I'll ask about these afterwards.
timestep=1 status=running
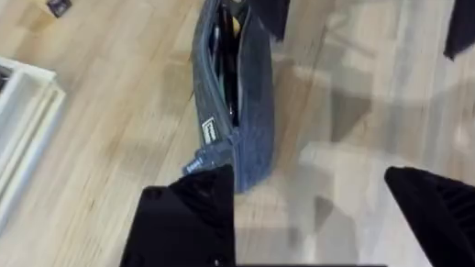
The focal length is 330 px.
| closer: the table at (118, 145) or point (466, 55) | the table at (118, 145) |
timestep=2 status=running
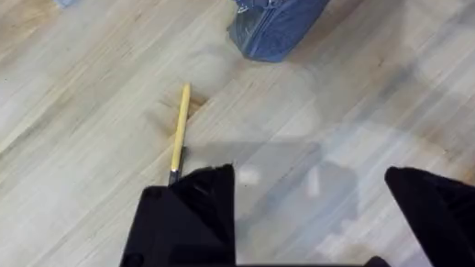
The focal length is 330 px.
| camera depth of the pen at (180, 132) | 42.5 centimetres |
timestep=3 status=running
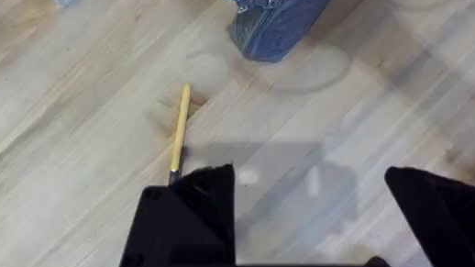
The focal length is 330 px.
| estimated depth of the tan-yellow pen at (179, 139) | 42.4 centimetres |
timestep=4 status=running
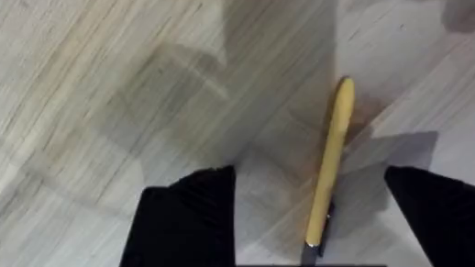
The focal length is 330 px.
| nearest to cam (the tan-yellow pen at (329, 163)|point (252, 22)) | point (252, 22) |
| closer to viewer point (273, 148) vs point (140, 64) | point (140, 64) |
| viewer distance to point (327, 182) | 20.7 centimetres |
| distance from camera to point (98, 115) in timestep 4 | 18.4 centimetres |
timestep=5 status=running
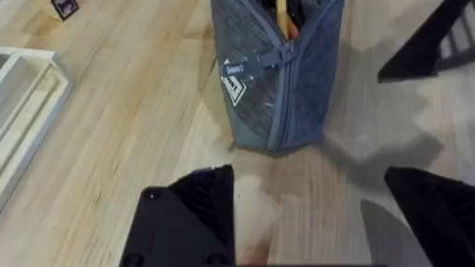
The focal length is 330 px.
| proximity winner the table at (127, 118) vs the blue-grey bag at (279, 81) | the blue-grey bag |
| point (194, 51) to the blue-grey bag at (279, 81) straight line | 16.1 centimetres |
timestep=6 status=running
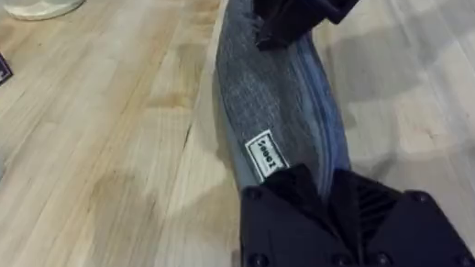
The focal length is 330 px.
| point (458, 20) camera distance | 41.9 centimetres |
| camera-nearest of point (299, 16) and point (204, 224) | point (299, 16) |
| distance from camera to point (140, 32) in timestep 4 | 17.1 centimetres |
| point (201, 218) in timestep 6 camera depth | 23.6 centimetres |
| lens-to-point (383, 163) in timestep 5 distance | 27.3 centimetres |
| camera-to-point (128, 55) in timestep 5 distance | 36.9 centimetres |
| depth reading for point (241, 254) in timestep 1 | 34.3 centimetres |
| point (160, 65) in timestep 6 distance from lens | 35.8 centimetres |
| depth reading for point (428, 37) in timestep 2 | 44.4 centimetres |
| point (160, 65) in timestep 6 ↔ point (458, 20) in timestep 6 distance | 36.6 centimetres |
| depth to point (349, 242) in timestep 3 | 41.5 centimetres |
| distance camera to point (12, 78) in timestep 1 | 35.9 centimetres |
